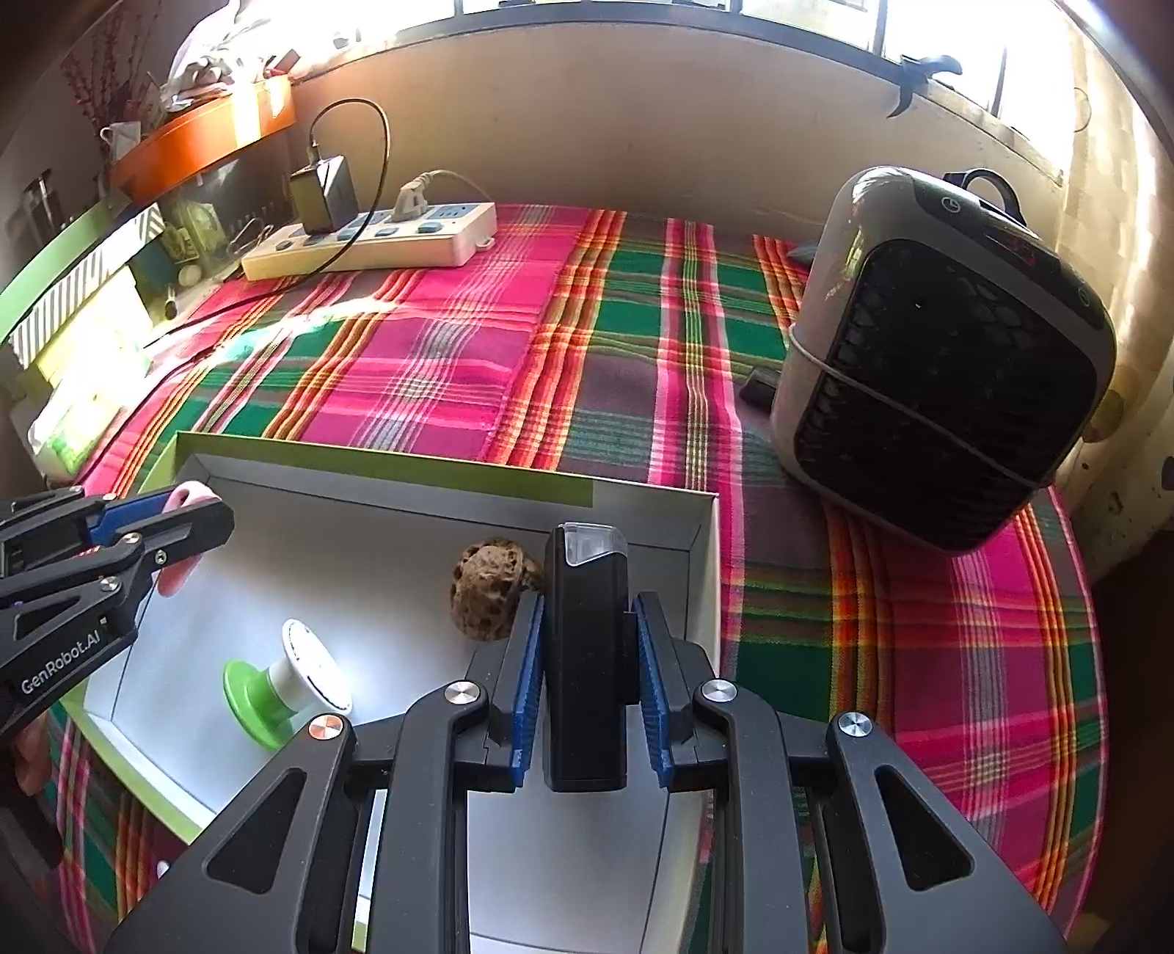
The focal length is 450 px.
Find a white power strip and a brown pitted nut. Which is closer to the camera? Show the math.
White power strip: pixel (375, 239), depth ≈ 27.7 cm
Brown pitted nut: pixel (489, 588), depth ≈ 12.3 cm
Compare the depths: 12.3 < 27.7
Closer: brown pitted nut
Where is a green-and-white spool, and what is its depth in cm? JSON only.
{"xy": [290, 687], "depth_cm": 10.2}
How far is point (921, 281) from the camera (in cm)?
8.9
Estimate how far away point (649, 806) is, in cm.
10.8
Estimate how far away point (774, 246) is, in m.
0.32
